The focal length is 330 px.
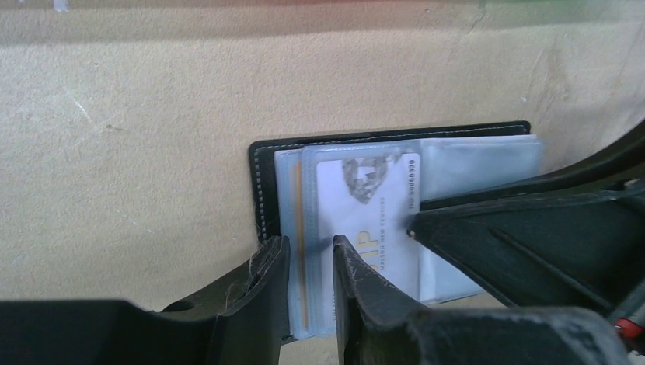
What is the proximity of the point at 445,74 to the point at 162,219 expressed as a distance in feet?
0.506

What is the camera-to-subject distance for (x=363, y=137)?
166mm

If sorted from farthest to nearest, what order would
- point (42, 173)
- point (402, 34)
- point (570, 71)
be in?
1. point (570, 71)
2. point (402, 34)
3. point (42, 173)

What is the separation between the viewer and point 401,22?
16.0 cm

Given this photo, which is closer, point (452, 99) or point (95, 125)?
point (95, 125)

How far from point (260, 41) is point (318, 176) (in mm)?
63

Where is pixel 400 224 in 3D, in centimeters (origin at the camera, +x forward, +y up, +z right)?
(16.8, -2.1, 4.0)

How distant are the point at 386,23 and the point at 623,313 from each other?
0.151 meters

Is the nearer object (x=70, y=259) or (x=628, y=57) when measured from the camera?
(x=70, y=259)

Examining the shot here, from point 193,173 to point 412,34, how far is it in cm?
12.2

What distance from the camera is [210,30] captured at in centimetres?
13.6

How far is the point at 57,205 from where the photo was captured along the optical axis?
0.435 feet

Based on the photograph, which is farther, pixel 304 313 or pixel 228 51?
pixel 304 313

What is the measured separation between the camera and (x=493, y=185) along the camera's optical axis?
6.88 inches

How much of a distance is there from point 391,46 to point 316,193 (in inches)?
3.12

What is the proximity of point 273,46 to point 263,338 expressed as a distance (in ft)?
0.381

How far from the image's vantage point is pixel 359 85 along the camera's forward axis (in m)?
0.160

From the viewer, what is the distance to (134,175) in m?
0.139

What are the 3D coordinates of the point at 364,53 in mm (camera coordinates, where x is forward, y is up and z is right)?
(157, 61, 20)

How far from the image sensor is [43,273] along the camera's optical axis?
136 mm

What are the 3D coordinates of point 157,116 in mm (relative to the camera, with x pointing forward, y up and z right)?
(137, 27, -67)

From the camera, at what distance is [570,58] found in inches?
7.67

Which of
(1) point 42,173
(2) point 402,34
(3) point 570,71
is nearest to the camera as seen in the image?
(1) point 42,173
